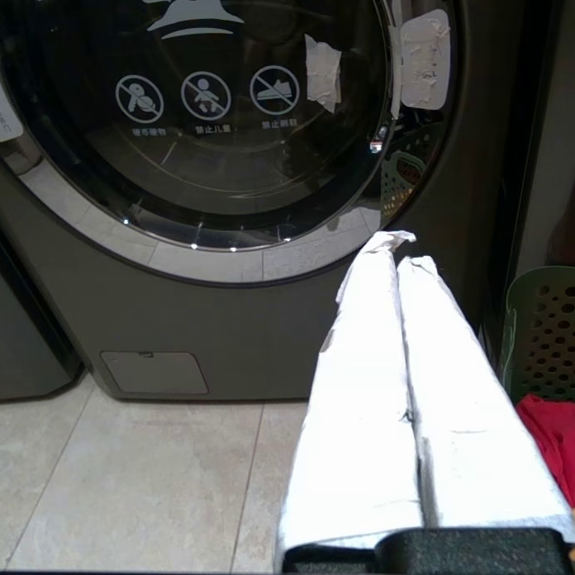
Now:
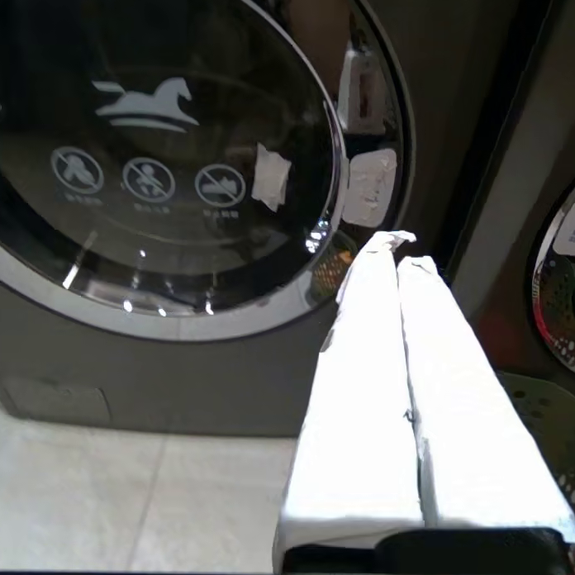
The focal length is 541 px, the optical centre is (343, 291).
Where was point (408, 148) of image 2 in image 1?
[458, 0]
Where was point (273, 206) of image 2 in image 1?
[329, 106]
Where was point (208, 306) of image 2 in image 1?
[282, 233]
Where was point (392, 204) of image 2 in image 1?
[453, 75]
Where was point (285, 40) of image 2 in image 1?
out of view
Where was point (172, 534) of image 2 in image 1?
[278, 496]
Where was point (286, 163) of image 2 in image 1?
[336, 54]
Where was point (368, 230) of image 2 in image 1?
[433, 113]
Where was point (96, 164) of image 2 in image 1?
[155, 88]
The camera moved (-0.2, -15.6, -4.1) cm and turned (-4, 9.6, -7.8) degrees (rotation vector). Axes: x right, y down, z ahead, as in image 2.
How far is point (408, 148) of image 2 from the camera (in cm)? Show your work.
Match in image 1: (458, 0)
Lens distortion: small
With the camera's turn undone = (458, 0) rotated by (4, -9.6, 7.8) degrees = (410, -29)
Parallax in y = -29 - 148 = -177 px
Pixels from centre = -29 - 291 = -320 px
Depth = (focal length * move down - pixels from centre * move ahead) / parallax = (541 * (-15.6) - (-320) * (-4.1)) / (-177) = (-8439.6 - 1312) / (-177) = -9751.6 / (-177) = 55.1 cm
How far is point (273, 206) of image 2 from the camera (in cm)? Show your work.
Match in image 1: (329, 106)
Lens distortion: small
With the camera's turn undone = (329, 106) rotated by (4, -9.6, 7.8) degrees = (265, 53)
Parallax in y = 53 - 206 = -153 px
Pixels from centre = 53 - 291 = -238 px
Depth = (focal length * move down - pixels from centre * move ahead) / parallax = (541 * (-15.6) - (-238) * (-4.1)) / (-153) = (-8439.6 - 975.8) / (-153) = -9415.4 / (-153) = 61.5 cm
